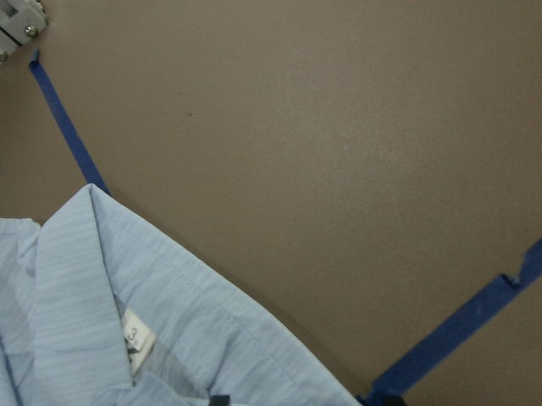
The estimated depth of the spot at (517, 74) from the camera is 19 cm.
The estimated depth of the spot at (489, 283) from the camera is 16 cm.
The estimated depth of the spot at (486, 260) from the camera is 16 cm.
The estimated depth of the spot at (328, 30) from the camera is 24 cm.
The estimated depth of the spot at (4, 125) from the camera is 31 cm.
